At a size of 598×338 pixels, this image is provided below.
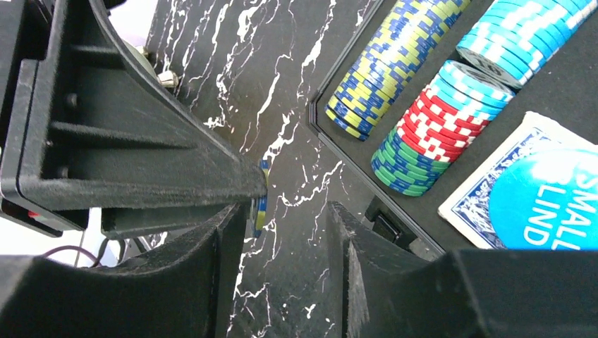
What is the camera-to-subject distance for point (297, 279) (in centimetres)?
29.4

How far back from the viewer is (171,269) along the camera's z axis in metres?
0.07

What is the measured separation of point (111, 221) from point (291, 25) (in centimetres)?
26.2

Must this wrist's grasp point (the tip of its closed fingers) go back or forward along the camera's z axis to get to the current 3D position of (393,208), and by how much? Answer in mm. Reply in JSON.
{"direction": "forward", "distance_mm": 35}

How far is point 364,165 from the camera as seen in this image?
0.20 m

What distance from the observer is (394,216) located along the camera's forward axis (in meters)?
0.19

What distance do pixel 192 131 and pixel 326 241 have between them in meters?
0.18

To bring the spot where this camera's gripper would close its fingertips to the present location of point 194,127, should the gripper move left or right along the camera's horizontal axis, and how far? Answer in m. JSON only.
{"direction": "left", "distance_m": 0.038}

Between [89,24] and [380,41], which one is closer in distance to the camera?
[89,24]

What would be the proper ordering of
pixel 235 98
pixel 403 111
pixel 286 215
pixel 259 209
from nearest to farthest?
pixel 259 209 → pixel 403 111 → pixel 286 215 → pixel 235 98

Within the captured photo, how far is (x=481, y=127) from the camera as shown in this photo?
158 millimetres

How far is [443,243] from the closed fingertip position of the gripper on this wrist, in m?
0.09

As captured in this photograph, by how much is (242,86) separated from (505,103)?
0.924 feet

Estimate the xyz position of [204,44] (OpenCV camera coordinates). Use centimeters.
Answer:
(-13.1, -17.7, 42.2)

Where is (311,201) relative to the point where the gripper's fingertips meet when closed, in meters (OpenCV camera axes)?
(0.019, 0.010, 0.141)

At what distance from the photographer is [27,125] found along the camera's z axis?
9.7cm

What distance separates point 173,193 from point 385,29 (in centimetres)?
15.1

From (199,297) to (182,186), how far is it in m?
0.05

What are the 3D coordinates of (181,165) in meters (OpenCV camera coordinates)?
(-0.048, -0.003, 0.125)

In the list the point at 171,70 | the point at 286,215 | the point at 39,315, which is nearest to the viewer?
the point at 39,315

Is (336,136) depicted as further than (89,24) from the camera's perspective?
Yes

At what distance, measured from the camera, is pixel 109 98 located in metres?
0.12

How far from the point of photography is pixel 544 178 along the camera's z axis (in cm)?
12.4

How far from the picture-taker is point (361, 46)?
0.688 feet

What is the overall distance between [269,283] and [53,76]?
0.26 metres

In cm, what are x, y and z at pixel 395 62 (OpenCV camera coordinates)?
(5.6, -6.5, 17.9)

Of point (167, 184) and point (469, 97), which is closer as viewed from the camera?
point (167, 184)
